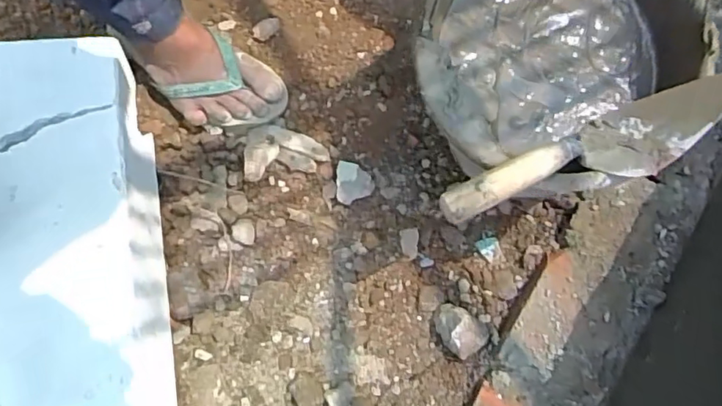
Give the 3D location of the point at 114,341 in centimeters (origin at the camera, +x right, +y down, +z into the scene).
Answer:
(-24.2, 13.6, 53.9)

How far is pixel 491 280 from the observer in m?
0.699

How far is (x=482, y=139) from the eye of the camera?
52.3cm

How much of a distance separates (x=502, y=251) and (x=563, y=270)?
0.251 ft

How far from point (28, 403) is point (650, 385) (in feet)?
2.071

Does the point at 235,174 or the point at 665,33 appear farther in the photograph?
the point at 235,174

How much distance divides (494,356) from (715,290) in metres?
0.247

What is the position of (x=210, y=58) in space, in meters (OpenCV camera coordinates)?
(-0.189, -0.182, 0.694)

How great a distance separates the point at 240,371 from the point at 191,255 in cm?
15.7

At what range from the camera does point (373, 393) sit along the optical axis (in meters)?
0.675

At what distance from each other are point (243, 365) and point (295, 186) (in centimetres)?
23.5

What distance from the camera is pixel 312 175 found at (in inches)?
28.76

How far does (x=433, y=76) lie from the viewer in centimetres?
54.0

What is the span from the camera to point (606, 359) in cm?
65.9

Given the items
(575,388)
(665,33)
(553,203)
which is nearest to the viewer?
(665,33)

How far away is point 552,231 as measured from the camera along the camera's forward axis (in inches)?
27.50

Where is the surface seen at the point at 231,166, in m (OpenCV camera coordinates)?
(-0.172, -0.048, 0.730)

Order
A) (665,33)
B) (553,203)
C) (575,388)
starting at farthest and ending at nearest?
1. (553,203)
2. (575,388)
3. (665,33)

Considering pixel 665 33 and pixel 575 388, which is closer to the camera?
pixel 665 33

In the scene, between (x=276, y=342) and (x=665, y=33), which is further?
(x=276, y=342)

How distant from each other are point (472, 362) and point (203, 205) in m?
0.393

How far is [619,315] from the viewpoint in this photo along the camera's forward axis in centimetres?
66.2

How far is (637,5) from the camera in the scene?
0.600 m
